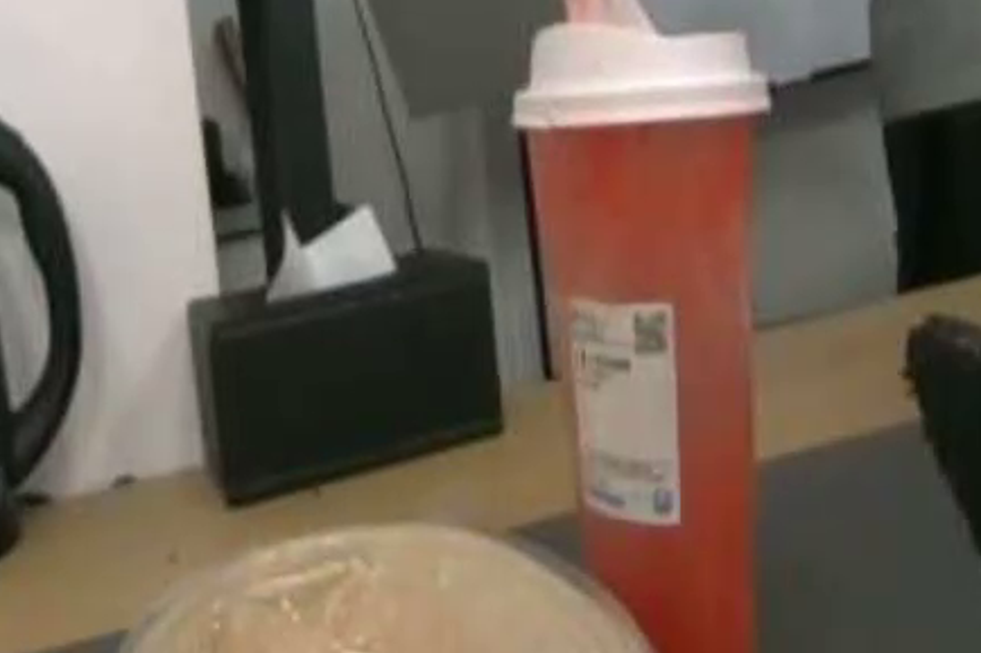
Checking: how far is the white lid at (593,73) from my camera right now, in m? 0.357 meters.
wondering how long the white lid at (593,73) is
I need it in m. 0.072 meters.
